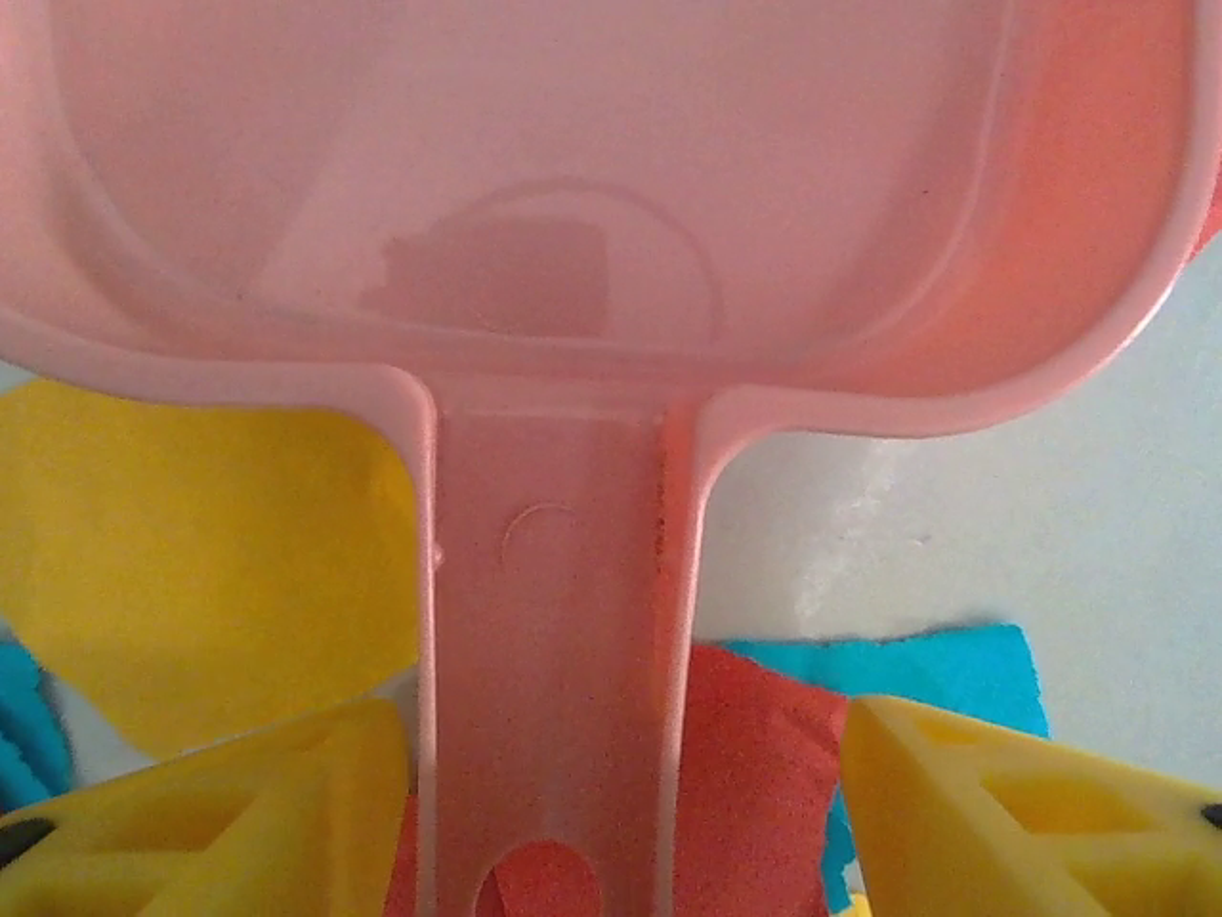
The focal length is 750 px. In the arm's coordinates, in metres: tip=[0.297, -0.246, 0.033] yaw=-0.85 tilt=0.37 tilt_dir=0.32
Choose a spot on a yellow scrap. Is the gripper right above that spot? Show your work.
Yellow scrap: pixel (191, 554)
Spot straight below the gripper: (624, 737)
Offset right in the image ~ -0.055 m
Offset up in the image ~ 0.023 m
Image right, in the arm's axes = (cos(yaw), sin(yaw)) = (cos(-0.85), sin(-0.85)) = (0.660, -0.751)
Image up, in the arm's axes = (-sin(yaw), cos(yaw)) = (0.751, 0.660)
Move = offset right * image right + offset up * image up = -0.055 * (0.660, -0.751) + 0.023 * (0.751, 0.660) = (-0.019, 0.056) m
Goal = tip + move = (0.297, -0.246) + (-0.019, 0.056) = (0.278, -0.190) m
Length of the move = sqrt((-0.019)**2 + 0.056**2) = 0.059 m
Lined up (within 0.02 m)? 0.059 >= 0.02, so no
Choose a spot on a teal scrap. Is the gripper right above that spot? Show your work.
Teal scrap: pixel (917, 669)
Spot straight below the gripper: (624, 737)
Offset right in the image ~ 0.048 m
Offset up in the image ~ 0.000 m
Image right, in the arm's axes = (cos(yaw), sin(yaw)) = (cos(-0.85), sin(-0.85)) = (0.660, -0.751)
Image up, in the arm's axes = (-sin(yaw), cos(yaw)) = (0.751, 0.660)
Move = offset right * image right + offset up * image up = 0.048 * (0.660, -0.751) + 0.000 * (0.751, 0.660) = (0.032, -0.036) m
Goal = tip + move = (0.297, -0.246) + (0.032, -0.036) = (0.329, -0.282) m
Length of the move = sqrt(0.032**2 + (-0.036)**2) = 0.048 m
Lined up (within 0.02 m)? 0.048 >= 0.02, so no
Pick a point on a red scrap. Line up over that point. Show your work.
Red scrap: pixel (755, 784)
Spot straight below the gripper: (624, 737)
Offset right in the image ~ 0.022 m
Offset up in the image ~ -0.016 m
Image right, in the arm's axes = (cos(yaw), sin(yaw)) = (cos(-0.85), sin(-0.85)) = (0.660, -0.751)
Image up, in the arm's axes = (-sin(yaw), cos(yaw)) = (0.751, 0.660)
Move = offset right * image right + offset up * image up = 0.022 * (0.660, -0.751) + (-0.016) * (0.751, 0.660) = (0.003, -0.027) m
Goal = tip + move = (0.297, -0.246) + (0.003, -0.027) = (0.300, -0.273) m
Length of the move = sqrt(0.003**2 + (-0.027)**2) = 0.027 m
Lined up before the move (within 0.02 m)? 0.027 >= 0.02, so no
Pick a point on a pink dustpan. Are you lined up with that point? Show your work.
Pink dustpan: pixel (573, 191)
Spot straight below the gripper: (624, 737)
Offset right in the image ~ -0.005 m
Offset up in the image ~ 0.068 m
Image right, in the arm's axes = (cos(yaw), sin(yaw)) = (cos(-0.85), sin(-0.85)) = (0.660, -0.751)
Image up, in the arm's axes = (-sin(yaw), cos(yaw)) = (0.751, 0.660)
Move = offset right * image right + offset up * image up = -0.005 * (0.660, -0.751) + 0.068 * (0.751, 0.660) = (0.048, 0.049) m
Goal = tip + move = (0.297, -0.246) + (0.048, 0.049) = (0.345, -0.197) m
Length of the move = sqrt(0.048**2 + 0.049**2) = 0.069 m
Lined up (within 0.02 m)? 0.069 >= 0.02, so no
